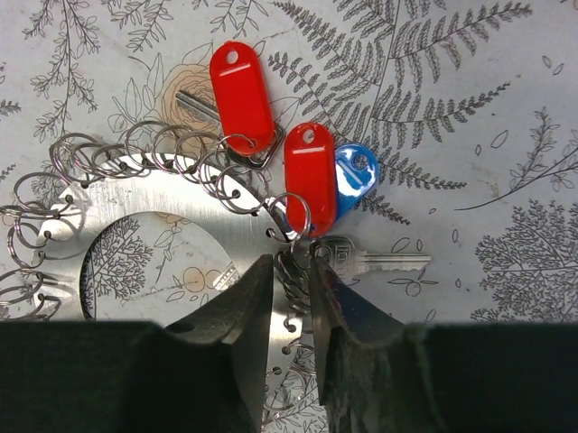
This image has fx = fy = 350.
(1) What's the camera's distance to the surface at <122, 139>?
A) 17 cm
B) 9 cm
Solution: A) 17 cm
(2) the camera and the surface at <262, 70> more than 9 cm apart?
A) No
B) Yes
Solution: B) Yes
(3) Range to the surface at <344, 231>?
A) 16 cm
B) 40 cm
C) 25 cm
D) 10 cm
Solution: A) 16 cm
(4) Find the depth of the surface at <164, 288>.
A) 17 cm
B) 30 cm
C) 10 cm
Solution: A) 17 cm
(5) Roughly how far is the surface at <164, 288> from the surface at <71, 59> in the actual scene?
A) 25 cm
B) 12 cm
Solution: B) 12 cm
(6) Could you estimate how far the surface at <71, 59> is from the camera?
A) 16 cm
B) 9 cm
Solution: A) 16 cm
